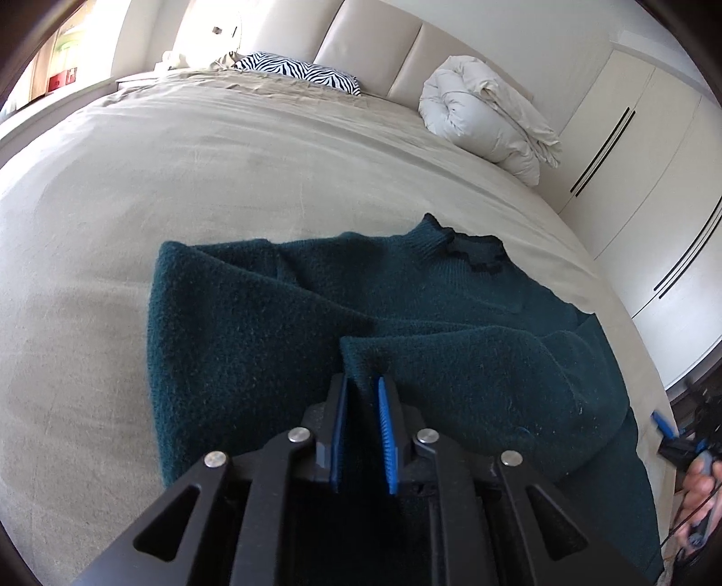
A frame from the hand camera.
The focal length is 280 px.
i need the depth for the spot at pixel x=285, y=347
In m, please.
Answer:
0.111 m.
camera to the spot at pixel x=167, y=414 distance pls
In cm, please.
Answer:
7.1 cm.
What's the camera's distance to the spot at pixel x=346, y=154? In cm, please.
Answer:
35.0 cm.
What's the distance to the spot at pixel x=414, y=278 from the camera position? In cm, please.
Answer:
19.4 cm.
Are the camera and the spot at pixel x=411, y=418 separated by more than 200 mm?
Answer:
No.
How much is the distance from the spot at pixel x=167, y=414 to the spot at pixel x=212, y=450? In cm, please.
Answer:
1.9 cm.
